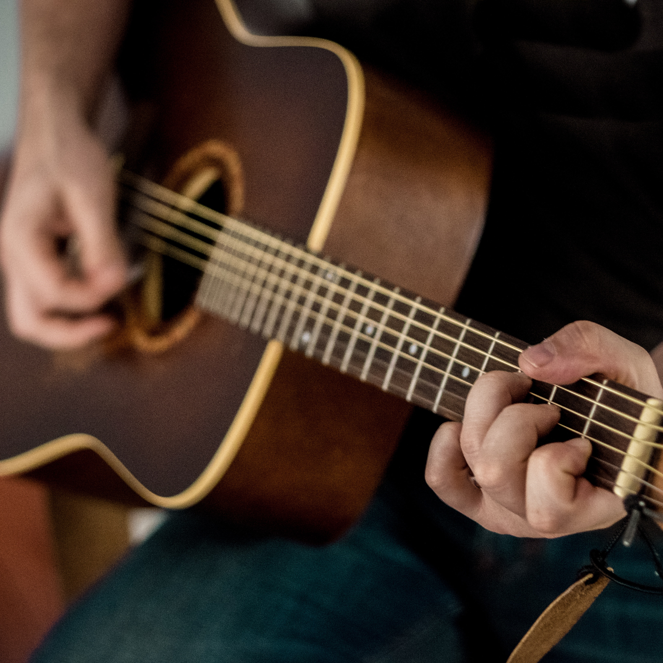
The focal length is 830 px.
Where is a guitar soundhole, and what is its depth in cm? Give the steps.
Pixel: (173, 275)
Opposite edges: (148, 351), (221, 142)
Apparent size = √((221 - 148)² + (351 - 142)²) = 221 px
Actual size ≈ 12.0 cm
Depth = focal length × actual size / apparent size = 830 × 12.0 / 221 = 45.1 cm
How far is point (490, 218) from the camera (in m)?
0.396
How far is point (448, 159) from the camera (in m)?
0.396
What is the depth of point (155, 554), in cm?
46.2
